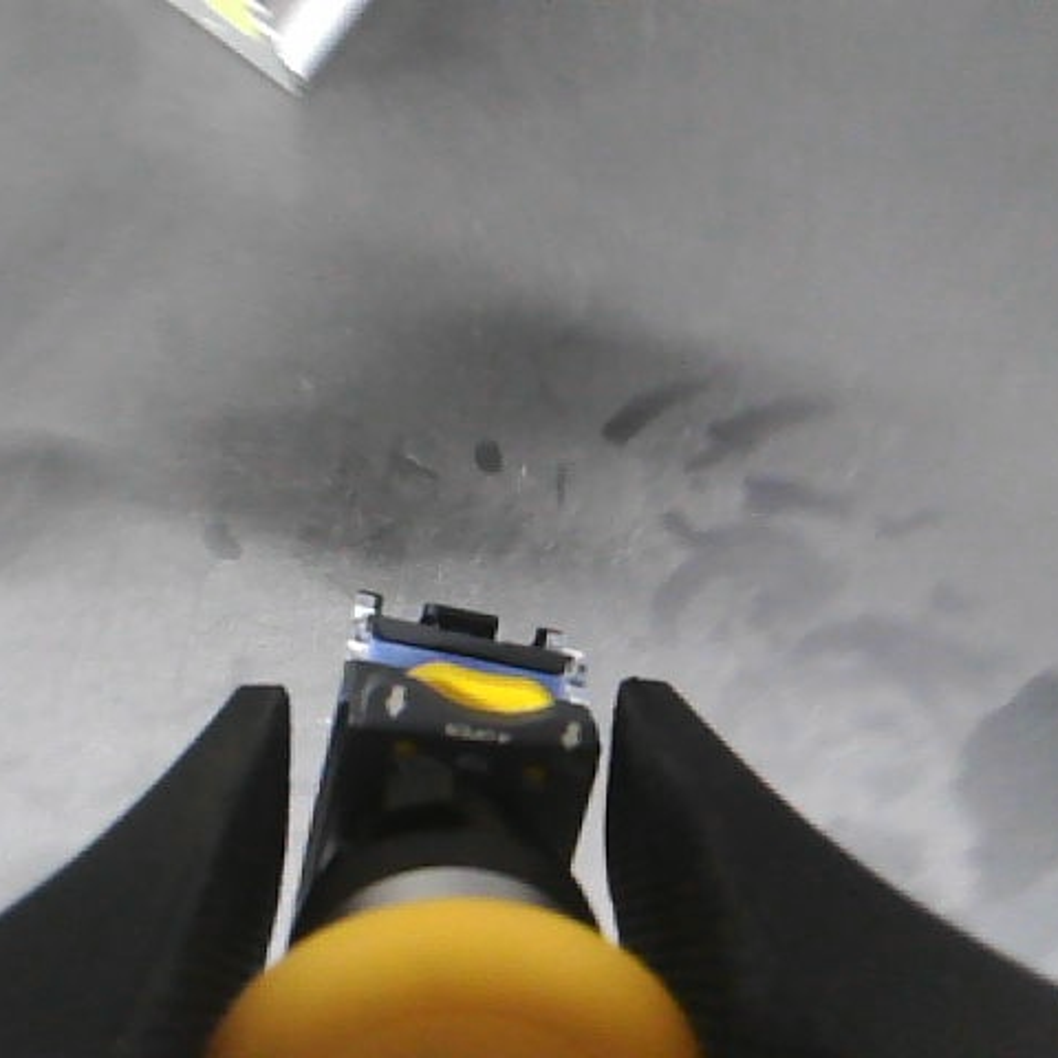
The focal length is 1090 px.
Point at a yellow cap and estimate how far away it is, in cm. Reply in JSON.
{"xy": [468, 975], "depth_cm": 7.3}
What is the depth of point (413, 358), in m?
0.239
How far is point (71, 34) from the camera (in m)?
0.243
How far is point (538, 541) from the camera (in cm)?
23.7
